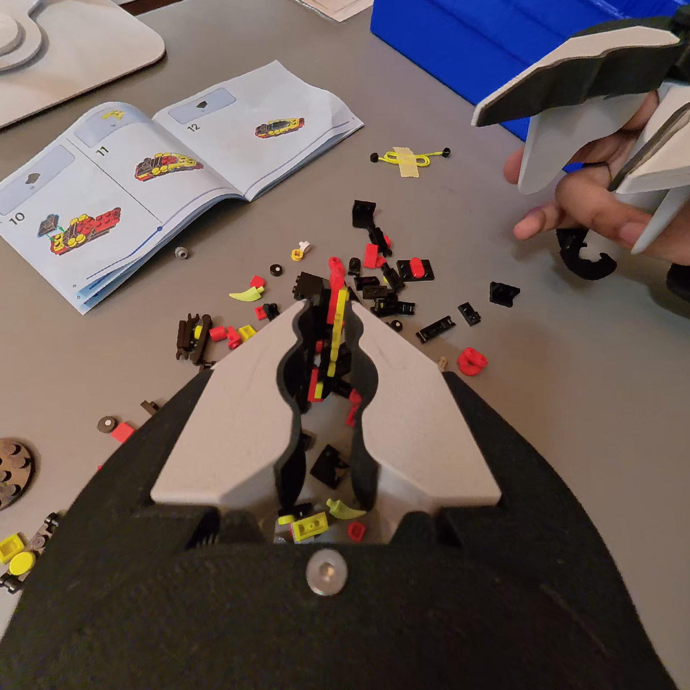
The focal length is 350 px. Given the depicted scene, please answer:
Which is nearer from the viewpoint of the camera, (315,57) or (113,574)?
(113,574)

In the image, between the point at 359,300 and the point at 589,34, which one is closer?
the point at 589,34

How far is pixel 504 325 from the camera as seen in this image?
0.244 meters

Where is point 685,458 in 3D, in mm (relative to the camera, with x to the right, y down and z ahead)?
(217, 72, 233)

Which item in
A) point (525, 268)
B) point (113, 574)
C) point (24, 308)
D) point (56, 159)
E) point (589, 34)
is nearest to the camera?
point (113, 574)

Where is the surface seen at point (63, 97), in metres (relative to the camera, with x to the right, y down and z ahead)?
(-0.203, -0.178, 0.237)

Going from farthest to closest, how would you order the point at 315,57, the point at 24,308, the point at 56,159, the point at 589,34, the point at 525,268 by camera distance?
the point at 315,57 > the point at 525,268 > the point at 56,159 > the point at 24,308 > the point at 589,34

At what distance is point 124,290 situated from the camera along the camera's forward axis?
198 mm

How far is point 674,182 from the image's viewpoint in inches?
3.94

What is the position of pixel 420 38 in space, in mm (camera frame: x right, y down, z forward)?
(72, -295, 328)

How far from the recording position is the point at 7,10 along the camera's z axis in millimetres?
254

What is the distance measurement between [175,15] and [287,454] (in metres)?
0.425

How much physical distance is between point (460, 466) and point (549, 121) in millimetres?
153

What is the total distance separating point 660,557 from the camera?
20.4cm

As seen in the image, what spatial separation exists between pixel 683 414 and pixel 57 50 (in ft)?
1.734

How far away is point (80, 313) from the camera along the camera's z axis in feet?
0.614

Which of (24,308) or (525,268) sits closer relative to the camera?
(24,308)

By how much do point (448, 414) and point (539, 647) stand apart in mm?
43

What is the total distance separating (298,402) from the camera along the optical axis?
18.1cm

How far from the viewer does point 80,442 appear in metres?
0.165

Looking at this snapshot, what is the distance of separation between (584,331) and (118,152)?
13.21 inches

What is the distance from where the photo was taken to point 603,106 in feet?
0.499

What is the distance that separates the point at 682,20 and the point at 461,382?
0.193m
